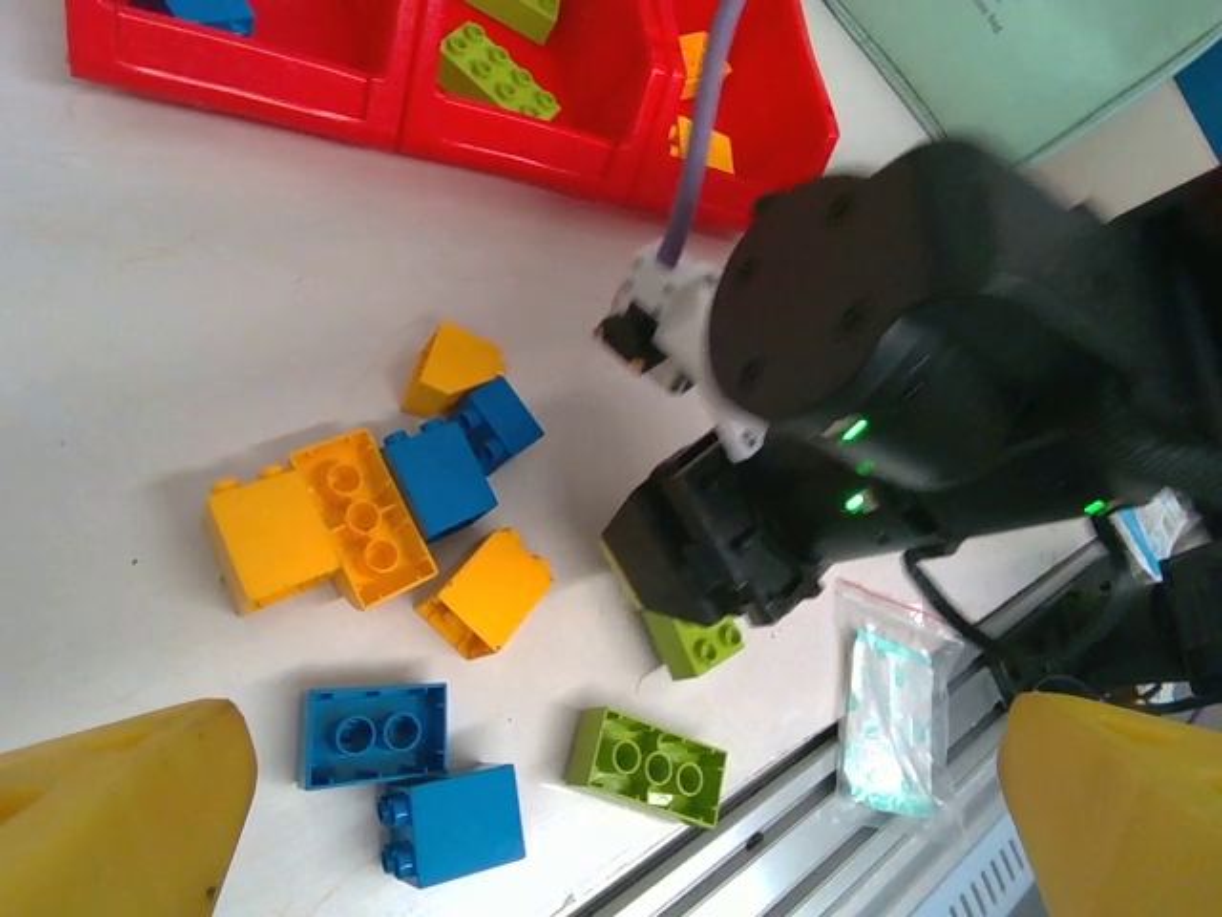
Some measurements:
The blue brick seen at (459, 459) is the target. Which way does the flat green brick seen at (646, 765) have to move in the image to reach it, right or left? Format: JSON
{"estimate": "left"}
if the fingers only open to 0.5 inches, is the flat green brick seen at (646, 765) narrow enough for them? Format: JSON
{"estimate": false}
